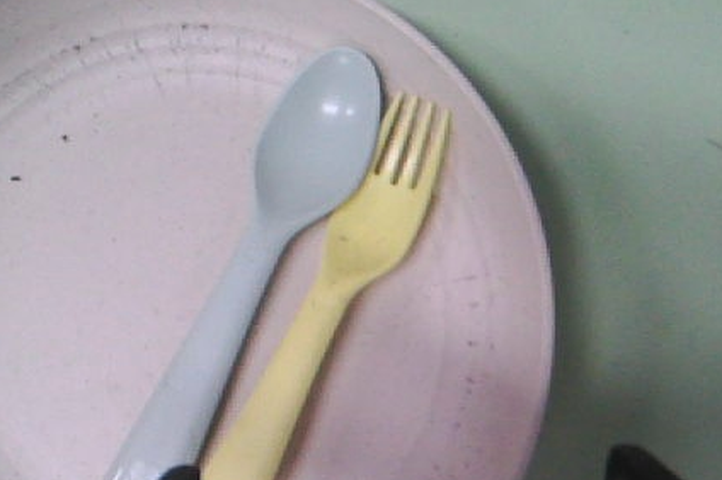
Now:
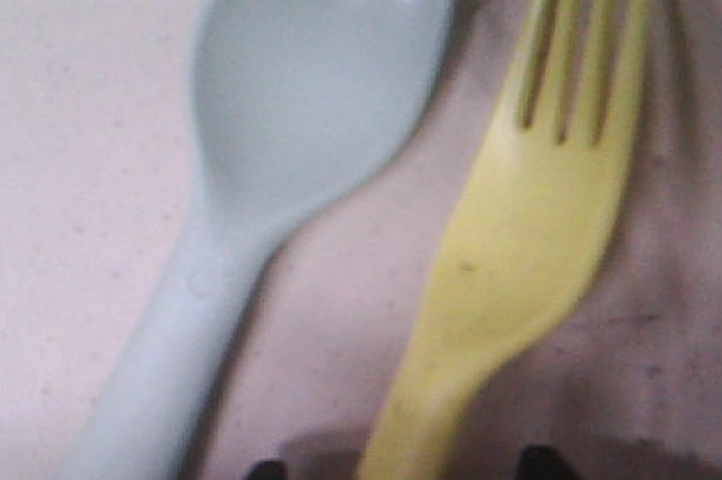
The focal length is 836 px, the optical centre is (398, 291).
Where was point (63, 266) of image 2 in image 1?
[174, 248]
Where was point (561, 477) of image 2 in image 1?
on the gripper
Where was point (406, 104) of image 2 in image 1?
[355, 169]
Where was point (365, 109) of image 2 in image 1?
[334, 171]
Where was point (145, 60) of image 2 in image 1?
[226, 145]
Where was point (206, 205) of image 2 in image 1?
[253, 214]
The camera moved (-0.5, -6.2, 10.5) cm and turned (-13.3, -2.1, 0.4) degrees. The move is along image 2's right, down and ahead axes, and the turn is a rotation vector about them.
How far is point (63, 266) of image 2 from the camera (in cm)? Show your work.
Match in image 1: (174, 248)
Lens distortion: small
Without the rotation = (174, 248) rotated by (13.3, 2.1, -0.4) degrees = (197, 50)
Parallax in y = 50 - 266 = -216 px
Pixels from centre = 50 - 291 = -241 px
Depth = (focal length * move down - pixels from centre * move ahead) / parallax = (836 * (-6.2) - (-241) * 10.5) / (-216) = (-5183.2 - (-2530.5)) / (-216) = -2652.7 / (-216) = 12.3 cm
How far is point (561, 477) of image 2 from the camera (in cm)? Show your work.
Match in image 1: it moves with the camera, so can't triangulate
Depth by eye: about 10.3 cm
